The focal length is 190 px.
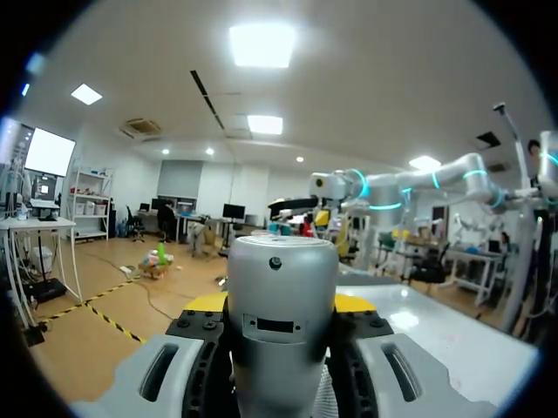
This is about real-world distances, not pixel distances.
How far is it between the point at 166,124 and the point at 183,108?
797 millimetres

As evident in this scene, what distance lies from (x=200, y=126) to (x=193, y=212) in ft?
7.79

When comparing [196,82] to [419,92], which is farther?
[196,82]

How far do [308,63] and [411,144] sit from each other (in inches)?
100.16

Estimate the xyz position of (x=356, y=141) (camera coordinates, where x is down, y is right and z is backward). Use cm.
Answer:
(-146.1, 143.6, -324.3)

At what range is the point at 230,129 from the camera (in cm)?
326.5

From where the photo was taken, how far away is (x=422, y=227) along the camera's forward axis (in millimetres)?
3379

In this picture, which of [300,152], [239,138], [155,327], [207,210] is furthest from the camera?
[207,210]

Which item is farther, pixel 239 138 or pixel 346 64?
pixel 239 138

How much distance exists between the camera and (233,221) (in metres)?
4.36

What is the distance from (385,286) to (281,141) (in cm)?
367.7

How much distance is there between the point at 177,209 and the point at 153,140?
2009mm

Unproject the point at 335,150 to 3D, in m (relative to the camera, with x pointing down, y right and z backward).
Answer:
(-1.444, 1.147, -3.800)

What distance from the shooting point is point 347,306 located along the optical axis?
82 mm

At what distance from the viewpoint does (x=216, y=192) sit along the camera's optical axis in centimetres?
470.3

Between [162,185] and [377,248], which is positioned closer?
[377,248]

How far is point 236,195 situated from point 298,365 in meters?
4.90

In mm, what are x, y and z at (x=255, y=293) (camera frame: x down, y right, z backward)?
(31, -11, -69)

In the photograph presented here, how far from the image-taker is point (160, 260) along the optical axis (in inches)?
77.61

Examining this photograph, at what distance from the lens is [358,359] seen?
1.78 inches

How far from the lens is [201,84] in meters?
1.85

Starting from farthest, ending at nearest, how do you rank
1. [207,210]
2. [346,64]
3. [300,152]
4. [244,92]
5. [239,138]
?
[207,210] > [300,152] > [239,138] > [244,92] > [346,64]

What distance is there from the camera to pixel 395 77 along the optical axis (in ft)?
4.45
